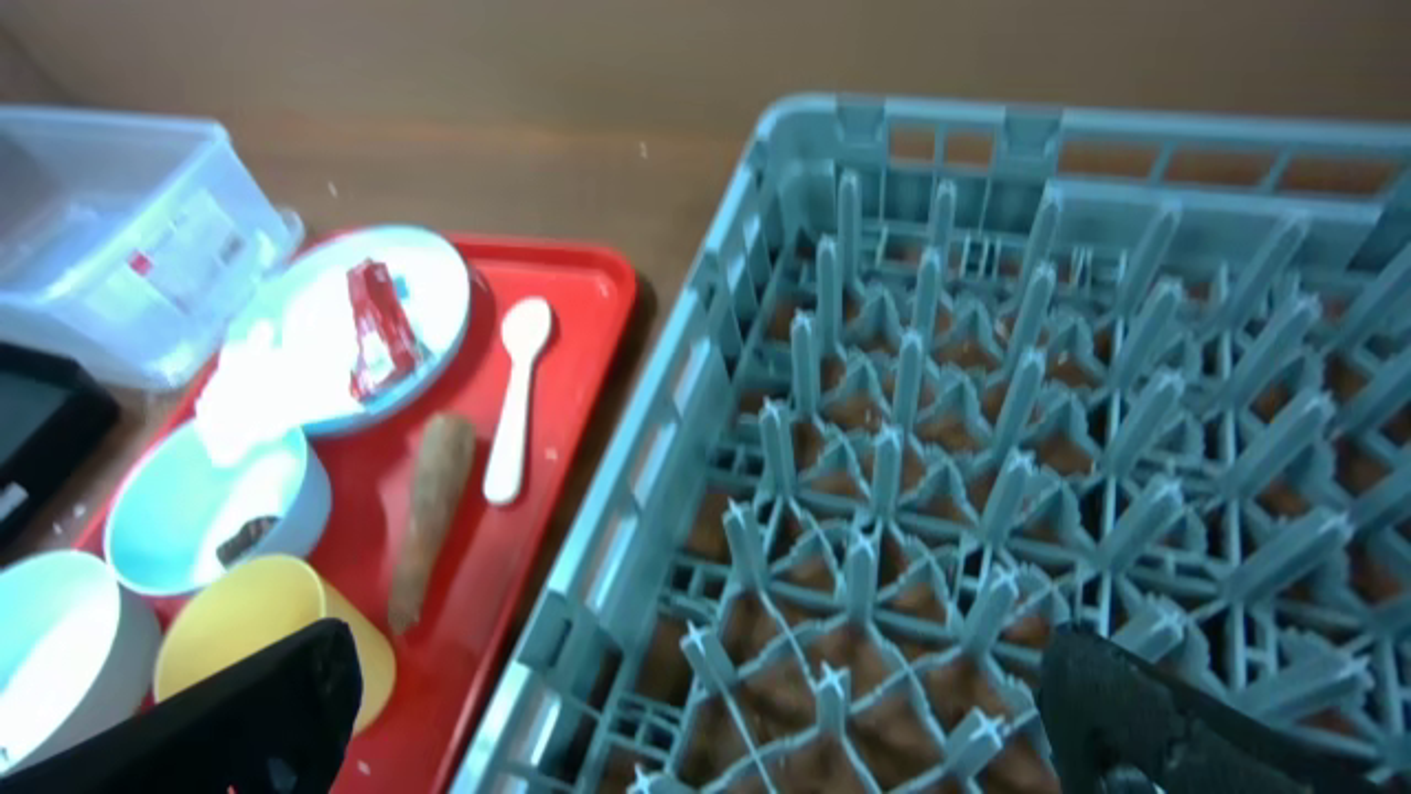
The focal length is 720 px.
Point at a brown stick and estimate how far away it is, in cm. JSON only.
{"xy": [448, 440], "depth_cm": 41.8}
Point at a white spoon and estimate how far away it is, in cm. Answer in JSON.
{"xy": [525, 327], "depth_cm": 49.0}
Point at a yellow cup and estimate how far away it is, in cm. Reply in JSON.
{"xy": [272, 596], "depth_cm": 33.0}
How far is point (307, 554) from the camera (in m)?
0.420
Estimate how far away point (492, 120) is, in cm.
65.1
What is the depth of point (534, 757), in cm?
27.7
